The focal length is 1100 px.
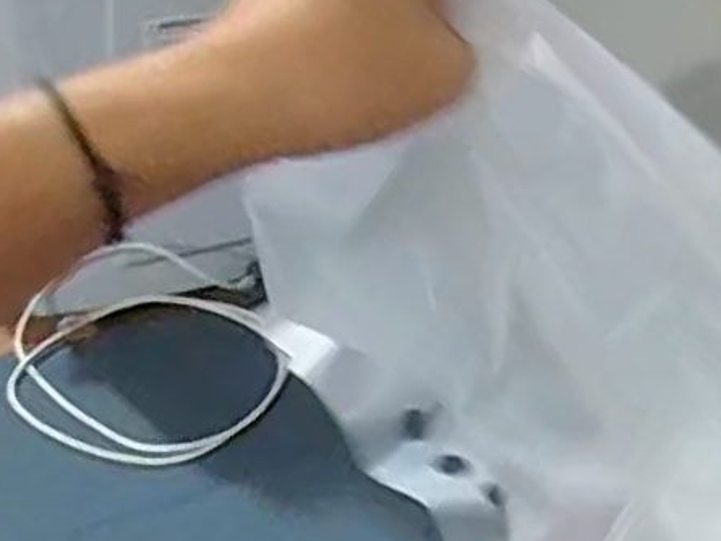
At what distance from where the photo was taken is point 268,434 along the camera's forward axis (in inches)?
34.50

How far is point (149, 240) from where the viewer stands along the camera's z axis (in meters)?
0.97

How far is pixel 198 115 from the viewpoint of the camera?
28.0 cm

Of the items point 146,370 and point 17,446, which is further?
point 146,370

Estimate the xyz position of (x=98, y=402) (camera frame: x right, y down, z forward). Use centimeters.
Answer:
(-22.1, 11.1, 92.8)

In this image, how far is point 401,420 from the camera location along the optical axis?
643mm

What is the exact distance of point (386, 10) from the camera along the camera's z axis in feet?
0.99

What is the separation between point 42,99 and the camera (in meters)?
0.27

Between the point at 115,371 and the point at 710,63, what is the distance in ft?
1.77

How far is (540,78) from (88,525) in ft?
1.98

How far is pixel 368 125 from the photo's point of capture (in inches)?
12.19

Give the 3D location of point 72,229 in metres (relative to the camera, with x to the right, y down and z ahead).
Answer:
(-0.077, -0.011, 0.294)

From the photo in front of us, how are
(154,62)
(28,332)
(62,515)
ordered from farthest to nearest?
(28,332) > (62,515) > (154,62)

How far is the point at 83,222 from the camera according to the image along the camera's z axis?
0.966 ft

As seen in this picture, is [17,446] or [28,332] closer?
[17,446]

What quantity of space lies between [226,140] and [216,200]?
707mm

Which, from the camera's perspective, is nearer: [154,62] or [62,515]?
[154,62]

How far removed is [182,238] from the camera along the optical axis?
99.6 cm

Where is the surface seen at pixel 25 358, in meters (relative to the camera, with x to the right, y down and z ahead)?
(-0.281, 0.074, 0.923)

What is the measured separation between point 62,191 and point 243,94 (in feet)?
0.18

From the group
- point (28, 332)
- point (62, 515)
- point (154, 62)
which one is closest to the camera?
point (154, 62)

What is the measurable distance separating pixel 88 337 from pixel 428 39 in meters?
0.70

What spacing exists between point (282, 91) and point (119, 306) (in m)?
0.71
